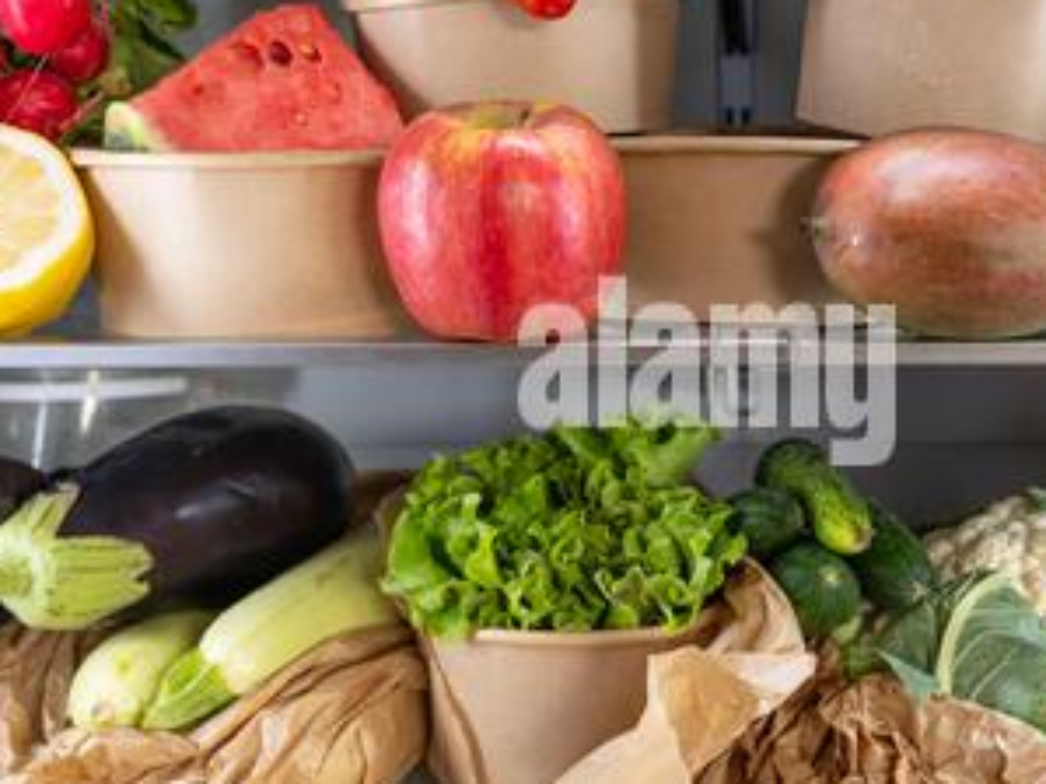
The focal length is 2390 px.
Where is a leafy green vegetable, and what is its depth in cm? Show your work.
Position in the image: (561, 533)
Endpoints: (390, 551), (729, 519)
Size in pixels = √((729 − 390)² + (551 − 519)²) = 341 px
True size ≈ 14.4 cm
Depth = focal length × true size / size in pixels = 2390 × 14.4 / 341 = 100.9 cm
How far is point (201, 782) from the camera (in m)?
0.998
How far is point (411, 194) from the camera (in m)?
0.957
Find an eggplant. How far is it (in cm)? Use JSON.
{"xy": [173, 519], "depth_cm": 104.9}
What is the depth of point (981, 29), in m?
1.000
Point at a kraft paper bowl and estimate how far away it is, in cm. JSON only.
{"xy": [960, 36], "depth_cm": 100.2}
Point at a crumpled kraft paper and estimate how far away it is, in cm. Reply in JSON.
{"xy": [935, 771], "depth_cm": 99.6}
